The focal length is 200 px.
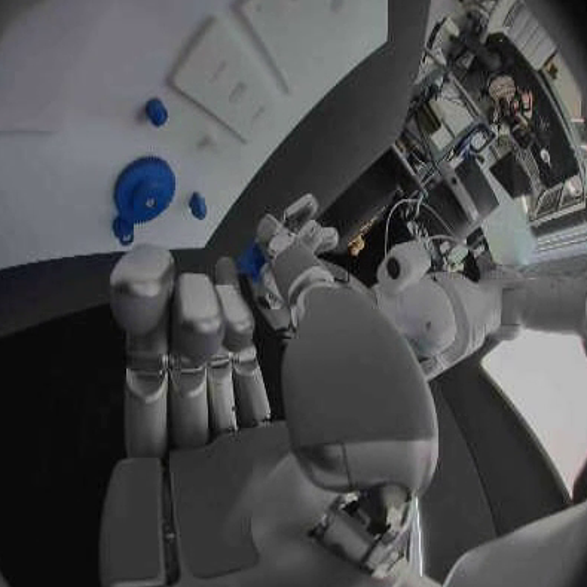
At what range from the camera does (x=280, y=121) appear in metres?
0.211

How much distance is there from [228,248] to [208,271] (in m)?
0.061

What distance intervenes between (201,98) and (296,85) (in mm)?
110

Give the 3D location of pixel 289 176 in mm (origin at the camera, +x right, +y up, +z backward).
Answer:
(-5, 168, -338)

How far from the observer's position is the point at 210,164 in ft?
0.634

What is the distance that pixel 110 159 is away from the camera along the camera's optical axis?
0.102 meters

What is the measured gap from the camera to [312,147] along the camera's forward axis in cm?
31.1

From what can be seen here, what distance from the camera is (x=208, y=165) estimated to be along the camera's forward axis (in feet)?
0.635

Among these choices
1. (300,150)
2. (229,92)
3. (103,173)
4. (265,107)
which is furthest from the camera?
(300,150)

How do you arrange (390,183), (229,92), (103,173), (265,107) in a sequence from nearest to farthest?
1. (103,173)
2. (229,92)
3. (265,107)
4. (390,183)

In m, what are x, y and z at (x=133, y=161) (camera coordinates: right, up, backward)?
(-0.131, 0.093, -0.121)

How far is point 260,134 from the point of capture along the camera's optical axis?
20.9 cm

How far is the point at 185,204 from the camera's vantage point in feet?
0.690

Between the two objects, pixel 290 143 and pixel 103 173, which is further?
pixel 290 143

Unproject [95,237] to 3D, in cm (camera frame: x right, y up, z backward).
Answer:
(-19.3, 4.9, -13.4)

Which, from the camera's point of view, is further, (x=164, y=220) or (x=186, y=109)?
(x=164, y=220)

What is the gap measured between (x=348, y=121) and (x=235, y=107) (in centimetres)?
23.7

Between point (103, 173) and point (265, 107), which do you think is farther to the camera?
point (265, 107)

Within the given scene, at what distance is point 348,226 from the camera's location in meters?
1.340

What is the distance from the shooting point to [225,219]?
311 mm

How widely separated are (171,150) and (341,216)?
1305 mm

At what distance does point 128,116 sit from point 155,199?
0.221ft

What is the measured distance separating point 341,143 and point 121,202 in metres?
0.373
